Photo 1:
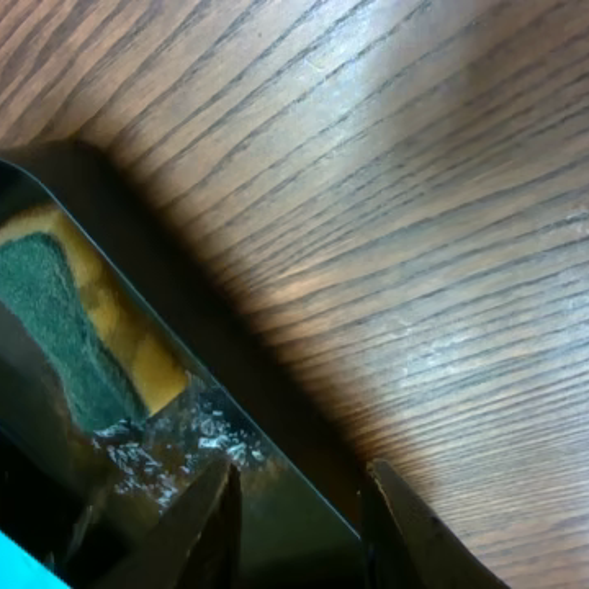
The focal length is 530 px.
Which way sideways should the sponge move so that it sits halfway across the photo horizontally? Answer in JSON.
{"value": "right"}
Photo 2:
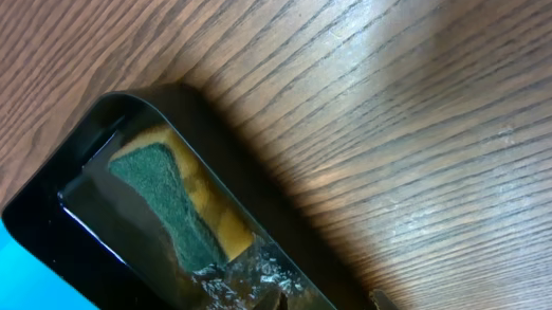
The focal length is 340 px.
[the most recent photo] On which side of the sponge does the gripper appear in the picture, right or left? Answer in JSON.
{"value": "right"}
